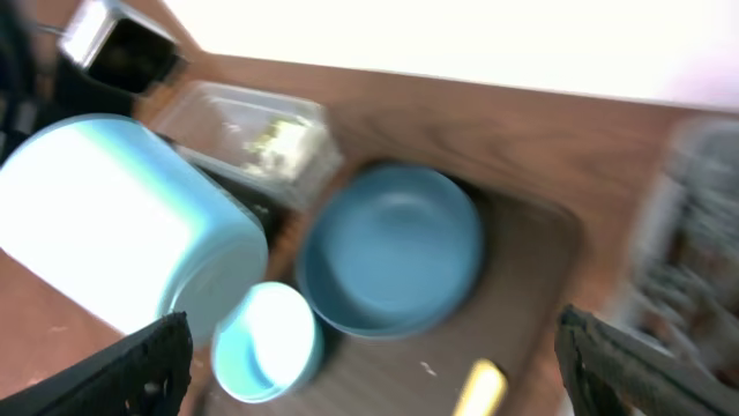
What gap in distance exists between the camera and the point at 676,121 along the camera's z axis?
0.410 m

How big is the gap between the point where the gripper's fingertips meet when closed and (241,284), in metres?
0.084

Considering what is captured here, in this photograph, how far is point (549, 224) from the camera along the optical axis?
1.306 feet

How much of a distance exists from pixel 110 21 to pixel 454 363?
0.370m

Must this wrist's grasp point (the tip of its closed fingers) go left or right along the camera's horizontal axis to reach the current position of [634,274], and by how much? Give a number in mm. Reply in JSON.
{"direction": "right", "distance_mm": 188}

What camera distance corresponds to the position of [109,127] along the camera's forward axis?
5.97 inches

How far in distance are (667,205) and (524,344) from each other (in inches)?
6.52

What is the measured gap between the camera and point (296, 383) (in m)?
0.364

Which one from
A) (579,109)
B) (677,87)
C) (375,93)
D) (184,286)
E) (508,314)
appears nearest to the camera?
(184,286)

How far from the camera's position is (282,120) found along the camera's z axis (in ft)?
1.852

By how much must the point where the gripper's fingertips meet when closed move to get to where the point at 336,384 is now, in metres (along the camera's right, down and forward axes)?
(-0.030, 0.151, 0.295)

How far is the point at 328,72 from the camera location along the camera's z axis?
704mm

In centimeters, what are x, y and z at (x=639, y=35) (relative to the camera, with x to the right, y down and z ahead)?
(28.2, -17.6, 38.3)

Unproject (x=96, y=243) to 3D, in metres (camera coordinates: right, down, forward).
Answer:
(-0.098, 0.013, 0.134)

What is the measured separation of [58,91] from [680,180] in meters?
0.418

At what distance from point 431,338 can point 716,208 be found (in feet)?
0.944

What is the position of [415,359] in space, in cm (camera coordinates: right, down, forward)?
(4.9, 15.4, 37.4)

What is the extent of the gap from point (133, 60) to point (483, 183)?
37.0 cm

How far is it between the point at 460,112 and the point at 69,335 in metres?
0.687

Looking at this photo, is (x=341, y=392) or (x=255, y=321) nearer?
(x=341, y=392)

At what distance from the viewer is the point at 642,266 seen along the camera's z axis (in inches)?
10.23

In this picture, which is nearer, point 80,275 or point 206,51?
point 80,275

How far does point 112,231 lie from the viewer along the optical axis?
13.4 cm

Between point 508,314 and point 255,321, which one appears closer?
point 508,314

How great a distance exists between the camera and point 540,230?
0.398 meters

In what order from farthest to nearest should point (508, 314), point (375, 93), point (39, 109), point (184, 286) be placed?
1. point (375, 93)
2. point (508, 314)
3. point (39, 109)
4. point (184, 286)

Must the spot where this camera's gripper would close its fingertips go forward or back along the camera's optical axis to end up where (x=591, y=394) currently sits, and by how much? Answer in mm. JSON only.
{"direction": "back", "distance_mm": 19}
